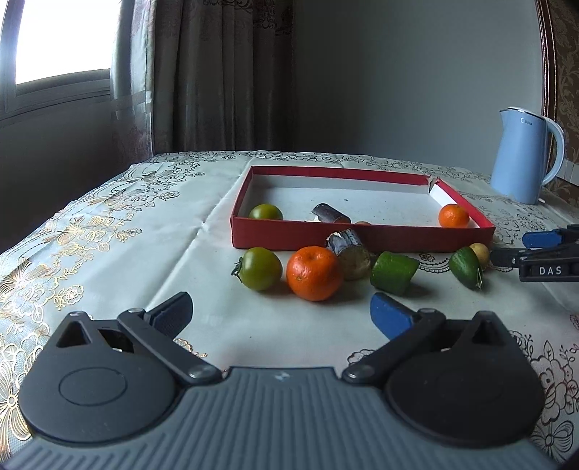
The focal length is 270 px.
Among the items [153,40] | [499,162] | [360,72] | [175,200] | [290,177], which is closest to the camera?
[175,200]

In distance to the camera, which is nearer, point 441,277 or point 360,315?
point 360,315

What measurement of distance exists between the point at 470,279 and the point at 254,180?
0.330 m

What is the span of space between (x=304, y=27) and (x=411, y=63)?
1.899 feet

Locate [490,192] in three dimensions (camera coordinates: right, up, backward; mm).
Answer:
(499, 88, -499)

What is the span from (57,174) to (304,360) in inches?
32.83

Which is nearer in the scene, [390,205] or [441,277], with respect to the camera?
[441,277]

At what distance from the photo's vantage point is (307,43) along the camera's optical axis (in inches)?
45.18

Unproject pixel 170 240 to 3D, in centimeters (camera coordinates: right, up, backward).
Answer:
(-12.3, -1.3, -28.0)

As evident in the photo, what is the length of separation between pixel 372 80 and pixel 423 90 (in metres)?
0.249

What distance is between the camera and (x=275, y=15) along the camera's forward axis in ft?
3.377

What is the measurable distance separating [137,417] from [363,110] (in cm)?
134.9

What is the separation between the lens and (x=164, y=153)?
28.55 inches

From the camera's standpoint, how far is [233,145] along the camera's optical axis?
3.233ft

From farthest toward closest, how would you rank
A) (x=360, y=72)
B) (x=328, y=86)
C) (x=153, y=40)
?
1. (x=328, y=86)
2. (x=360, y=72)
3. (x=153, y=40)

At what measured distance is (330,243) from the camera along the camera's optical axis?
240 millimetres

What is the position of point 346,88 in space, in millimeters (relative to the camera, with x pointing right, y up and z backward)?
(311, 687, -1164)

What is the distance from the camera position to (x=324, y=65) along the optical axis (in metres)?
1.164

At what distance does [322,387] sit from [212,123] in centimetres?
93.6

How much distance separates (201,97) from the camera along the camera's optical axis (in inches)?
30.62

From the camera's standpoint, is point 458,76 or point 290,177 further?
point 458,76

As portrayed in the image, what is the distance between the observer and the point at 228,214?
339 millimetres

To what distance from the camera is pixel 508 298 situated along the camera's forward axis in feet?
0.630
